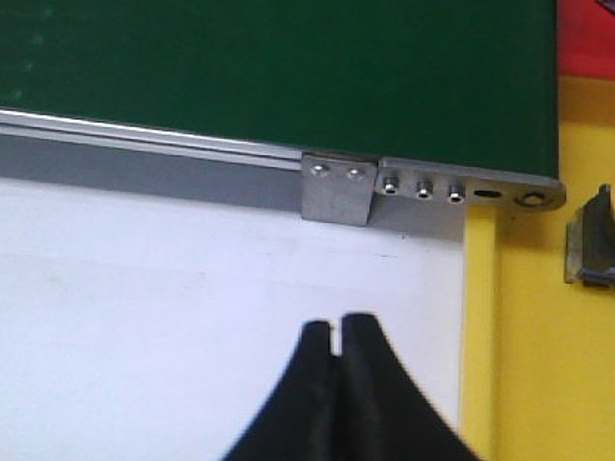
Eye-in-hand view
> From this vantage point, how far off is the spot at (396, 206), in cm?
37.5 cm
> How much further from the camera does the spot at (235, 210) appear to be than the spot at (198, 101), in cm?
5.7 cm
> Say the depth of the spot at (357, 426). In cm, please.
8.8 cm
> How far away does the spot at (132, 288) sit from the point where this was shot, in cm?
35.7 cm
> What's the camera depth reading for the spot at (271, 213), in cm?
37.3 cm
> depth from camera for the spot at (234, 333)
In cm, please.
34.9 cm
